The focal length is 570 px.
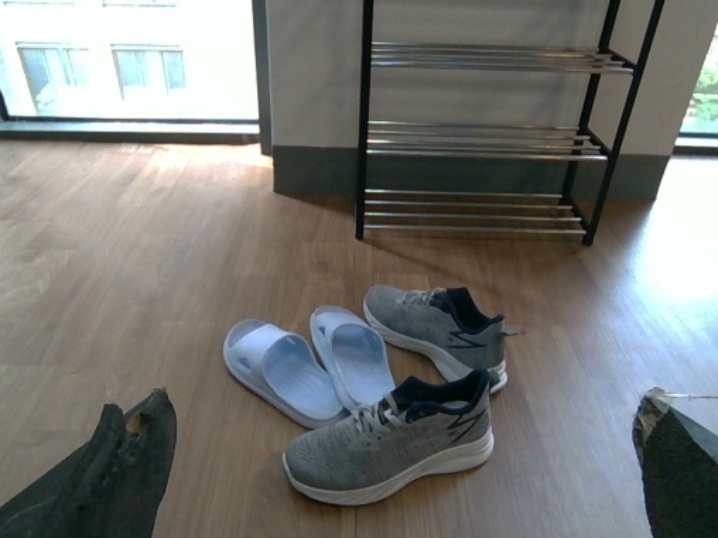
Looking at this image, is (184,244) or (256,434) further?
(184,244)

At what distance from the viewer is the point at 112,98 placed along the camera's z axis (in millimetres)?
1869

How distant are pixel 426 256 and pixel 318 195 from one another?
36.8cm

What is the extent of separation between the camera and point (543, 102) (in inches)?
49.13

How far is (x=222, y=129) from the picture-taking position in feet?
5.724

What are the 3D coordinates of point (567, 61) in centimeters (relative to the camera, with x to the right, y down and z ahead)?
(42.2, -42.0, 116.0)

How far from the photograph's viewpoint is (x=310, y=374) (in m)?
0.776

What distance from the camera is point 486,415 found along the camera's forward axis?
671 millimetres

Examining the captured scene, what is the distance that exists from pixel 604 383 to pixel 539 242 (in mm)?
413

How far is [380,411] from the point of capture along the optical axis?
64.0 cm

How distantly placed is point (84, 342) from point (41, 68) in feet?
4.444

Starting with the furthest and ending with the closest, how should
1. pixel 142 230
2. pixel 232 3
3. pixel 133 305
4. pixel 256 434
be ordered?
pixel 232 3 > pixel 142 230 > pixel 133 305 > pixel 256 434

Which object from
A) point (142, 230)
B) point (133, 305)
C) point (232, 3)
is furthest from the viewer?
point (232, 3)

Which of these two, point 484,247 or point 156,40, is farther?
point 156,40

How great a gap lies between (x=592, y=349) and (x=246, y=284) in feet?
1.960

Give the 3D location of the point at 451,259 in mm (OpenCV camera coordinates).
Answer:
(181, -19, 1111)

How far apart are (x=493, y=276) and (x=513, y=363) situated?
0.800 feet

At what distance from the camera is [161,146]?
1696mm

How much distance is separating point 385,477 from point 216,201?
903 mm

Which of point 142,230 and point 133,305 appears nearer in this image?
point 133,305

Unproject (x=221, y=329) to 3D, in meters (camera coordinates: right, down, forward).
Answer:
(-0.224, 0.099, 0.912)

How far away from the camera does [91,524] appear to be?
71mm

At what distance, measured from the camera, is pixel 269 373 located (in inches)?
30.22
